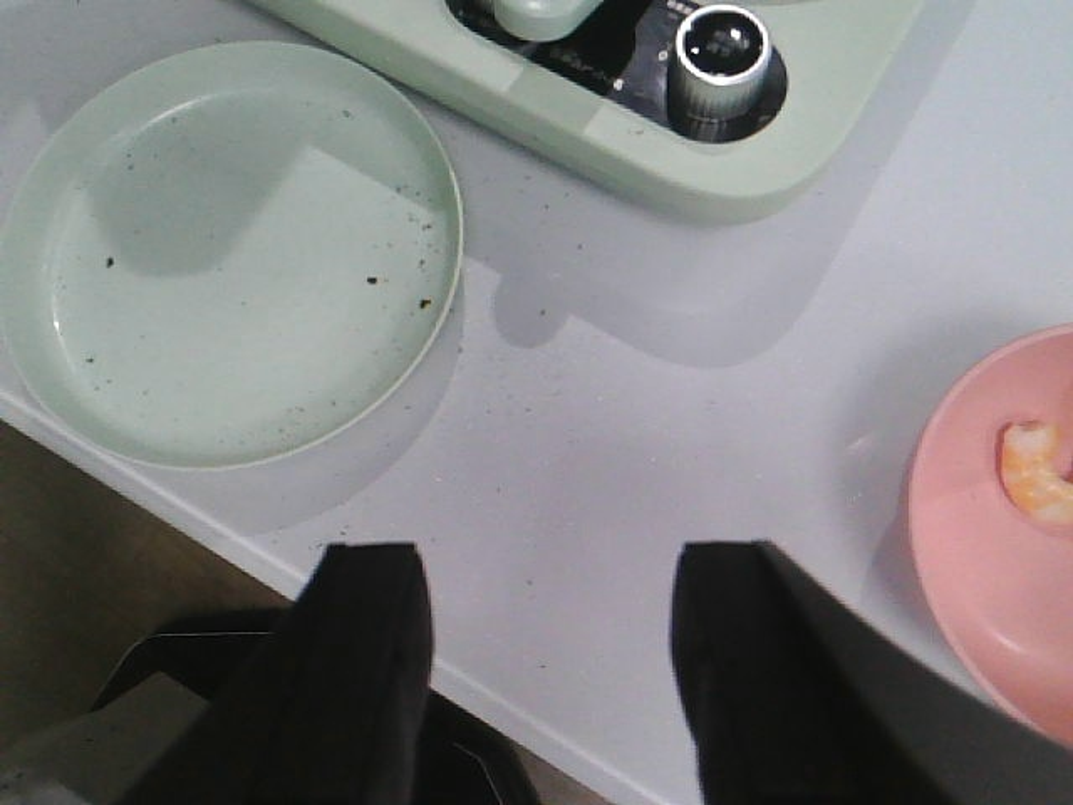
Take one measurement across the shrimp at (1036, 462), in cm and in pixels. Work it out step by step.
Physical span ≈ 3.4 cm
Edges: (1036, 421), (1036, 519)
Apparent span = 519 - 421 = 98 px
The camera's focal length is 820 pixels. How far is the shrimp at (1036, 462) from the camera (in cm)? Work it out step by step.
Depth = focal length · physical span / apparent span = 820 · 3.4 / 98 = 28.4 cm
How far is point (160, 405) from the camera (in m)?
0.327
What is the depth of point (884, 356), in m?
0.326
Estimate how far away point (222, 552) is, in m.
0.317
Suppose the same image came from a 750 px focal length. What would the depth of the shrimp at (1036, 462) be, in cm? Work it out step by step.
Depth = focal length · physical span / apparent span = 750 · 3.4 / 98 = 26.0 cm
